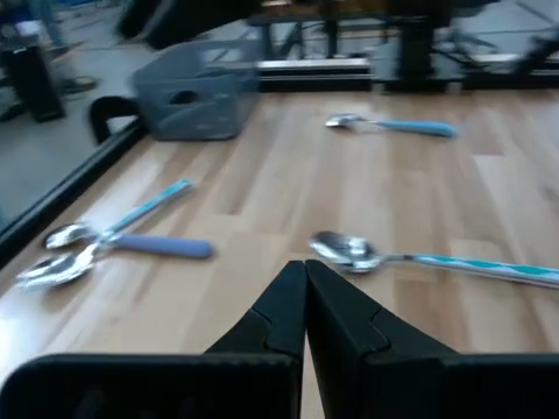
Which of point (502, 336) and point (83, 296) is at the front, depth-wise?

point (502, 336)

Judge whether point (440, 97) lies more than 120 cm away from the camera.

nope

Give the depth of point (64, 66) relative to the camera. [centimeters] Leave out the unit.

393.5

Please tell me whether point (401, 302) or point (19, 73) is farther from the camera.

point (19, 73)

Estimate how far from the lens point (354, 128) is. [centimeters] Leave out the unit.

48.4

